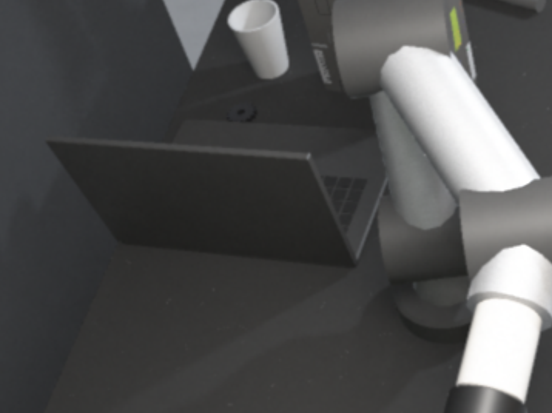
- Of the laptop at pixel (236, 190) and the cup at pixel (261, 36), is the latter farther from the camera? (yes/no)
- yes
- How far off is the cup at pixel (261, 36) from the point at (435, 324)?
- 509 millimeters
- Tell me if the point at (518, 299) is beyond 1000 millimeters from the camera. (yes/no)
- no
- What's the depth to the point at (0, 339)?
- 1664 millimeters
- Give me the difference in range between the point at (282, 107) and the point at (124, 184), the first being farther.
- 221 millimeters
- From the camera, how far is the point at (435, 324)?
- 1113 millimeters
